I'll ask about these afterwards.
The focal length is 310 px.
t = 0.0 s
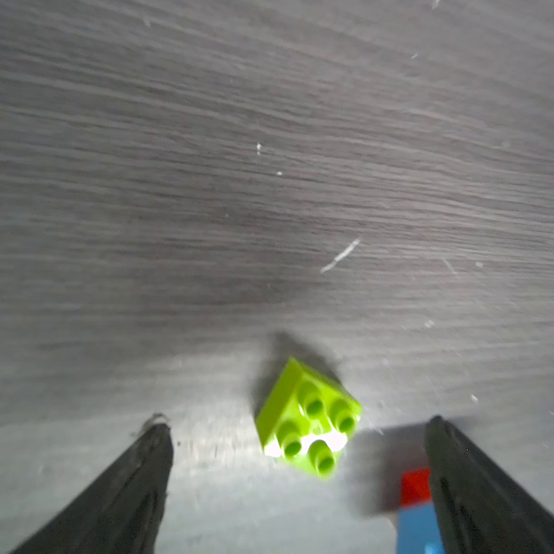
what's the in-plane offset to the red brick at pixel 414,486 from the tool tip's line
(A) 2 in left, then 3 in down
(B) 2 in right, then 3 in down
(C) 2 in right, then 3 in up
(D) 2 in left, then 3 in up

(B) 2 in right, then 3 in down

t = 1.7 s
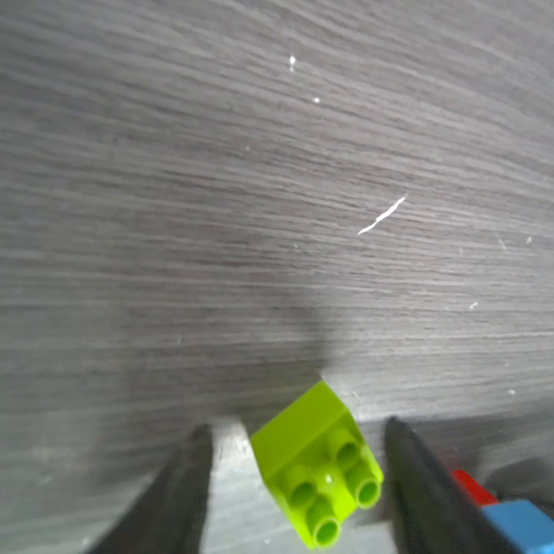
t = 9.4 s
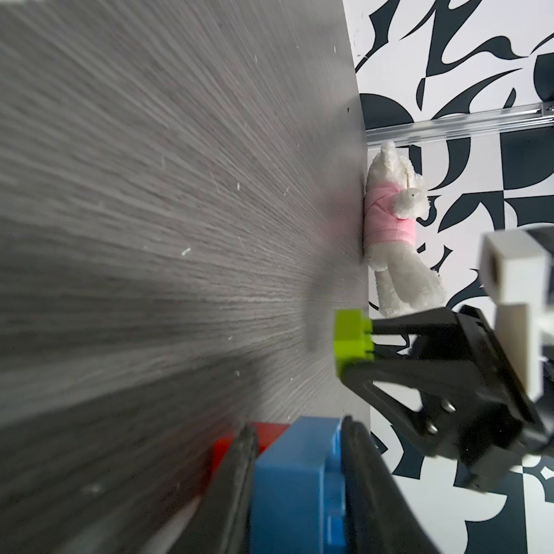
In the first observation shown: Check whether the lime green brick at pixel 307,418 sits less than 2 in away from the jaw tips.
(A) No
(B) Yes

(B) Yes

